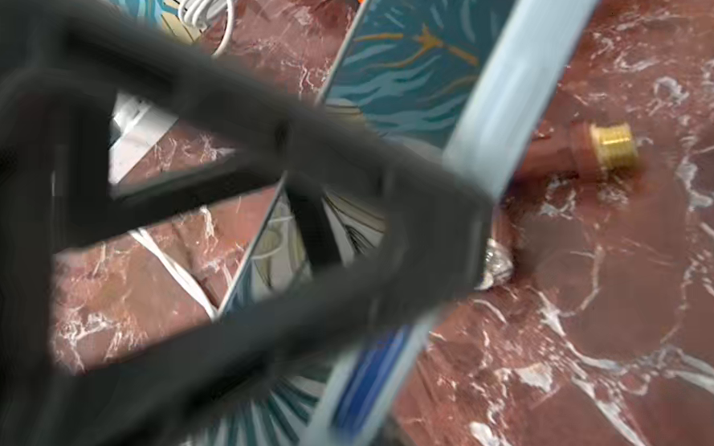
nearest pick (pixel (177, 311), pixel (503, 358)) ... pixel (503, 358)
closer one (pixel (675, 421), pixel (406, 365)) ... pixel (406, 365)
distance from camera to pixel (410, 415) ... 28 cm
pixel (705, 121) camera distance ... 28 cm
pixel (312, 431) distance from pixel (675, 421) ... 19 cm
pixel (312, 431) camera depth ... 9 cm
